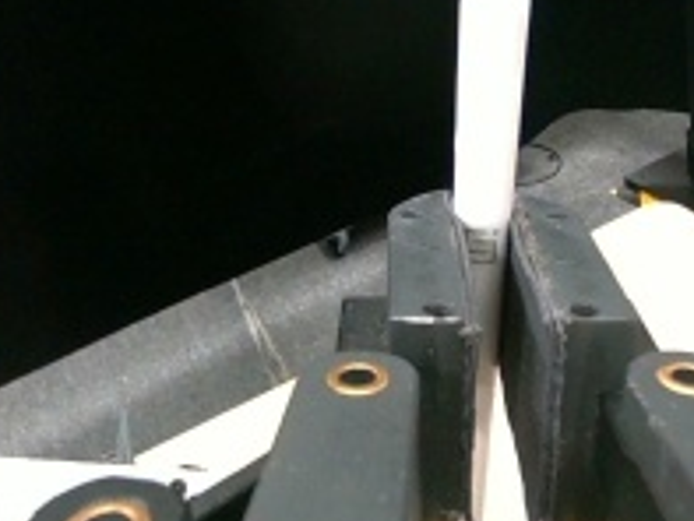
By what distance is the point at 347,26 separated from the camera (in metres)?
1.399

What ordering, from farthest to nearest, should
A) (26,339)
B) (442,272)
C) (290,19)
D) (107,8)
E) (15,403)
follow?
(15,403), (26,339), (290,19), (107,8), (442,272)

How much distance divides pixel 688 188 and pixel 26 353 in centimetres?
139.4

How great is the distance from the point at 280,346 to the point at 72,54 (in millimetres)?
663

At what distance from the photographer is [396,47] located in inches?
57.43

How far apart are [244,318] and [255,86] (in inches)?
20.29

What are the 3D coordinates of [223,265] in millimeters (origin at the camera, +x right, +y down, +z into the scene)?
(-250, 9, 1613)

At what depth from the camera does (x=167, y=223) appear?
1505mm

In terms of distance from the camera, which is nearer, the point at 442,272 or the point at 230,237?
the point at 442,272

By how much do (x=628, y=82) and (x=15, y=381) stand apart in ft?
4.878

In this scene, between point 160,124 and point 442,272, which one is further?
point 160,124

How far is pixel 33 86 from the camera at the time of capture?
1264 mm

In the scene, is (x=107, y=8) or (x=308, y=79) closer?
(x=107, y=8)

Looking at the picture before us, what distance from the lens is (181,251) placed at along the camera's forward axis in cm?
155.1

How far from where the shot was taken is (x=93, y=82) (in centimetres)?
129.6

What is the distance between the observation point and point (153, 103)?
1.354 metres

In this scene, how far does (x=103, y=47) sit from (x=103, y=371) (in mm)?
702

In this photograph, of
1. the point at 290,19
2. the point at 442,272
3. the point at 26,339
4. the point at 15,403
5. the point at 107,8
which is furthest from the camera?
the point at 15,403

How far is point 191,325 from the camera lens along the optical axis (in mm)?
1695

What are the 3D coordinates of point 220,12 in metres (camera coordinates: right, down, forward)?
(-0.214, -0.426, 1.302)

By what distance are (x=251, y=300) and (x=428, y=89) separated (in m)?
0.597

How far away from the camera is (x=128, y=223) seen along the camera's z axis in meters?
1.473

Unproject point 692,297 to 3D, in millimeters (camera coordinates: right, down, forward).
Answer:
(261, 28, 559)
